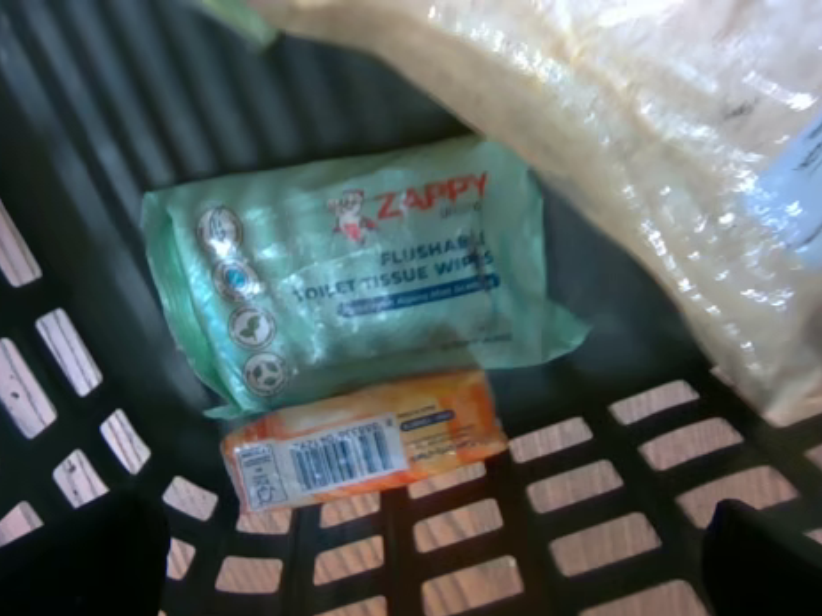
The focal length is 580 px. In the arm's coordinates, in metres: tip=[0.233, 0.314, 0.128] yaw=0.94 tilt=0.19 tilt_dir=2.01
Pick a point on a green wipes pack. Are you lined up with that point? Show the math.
Green wipes pack: at (359, 267)
Where the gripper would land: (402, 349)
Offset right in the image ≈ -0.012 m
Offset up in the image ≈ 0.026 m
Image right, in the arm's axes = (cos(yaw), sin(yaw)) = (cos(0.94), sin(0.94)) = (0.590, 0.808)
Image up, in the arm's axes = (-sin(yaw), cos(yaw)) = (-0.808, 0.590)
Move = offset right × image right + offset up × image up = -0.012 × (0.590, 0.808) + 0.026 × (-0.808, 0.590) = (-0.028, 0.006) m
New position = tip + move = (0.233, 0.314) + (-0.028, 0.006) = (0.205, 0.320) m
Distance to move = √((-0.028)² + 0.006²) = 0.029 m
Lined up (within 0.02 m)? 0.029 ≥ 0.02, so no
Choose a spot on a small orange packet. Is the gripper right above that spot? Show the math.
Small orange packet: at (361, 446)
Where the gripper would land: (402, 349)
Offset right in the image ≈ -0.012 m
Offset up in the image ≈ -0.017 m
Image right, in the arm's axes = (cos(yaw), sin(yaw)) = (cos(0.94), sin(0.94)) = (0.590, 0.808)
Image up, in the arm's axes = (-sin(yaw), cos(yaw)) = (-0.808, 0.590)
Move = offset right × image right + offset up × image up = -0.012 × (0.590, 0.808) + (-0.017) × (-0.808, 0.590) = (0.007, -0.020) m
New position = tip + move = (0.233, 0.314) + (0.007, -0.020) = (0.240, 0.294) m
Distance to move = √(0.007² + (-0.020)²) = 0.021 m
Lined up (within 0.02 m)? 0.021 ≥ 0.02, so no
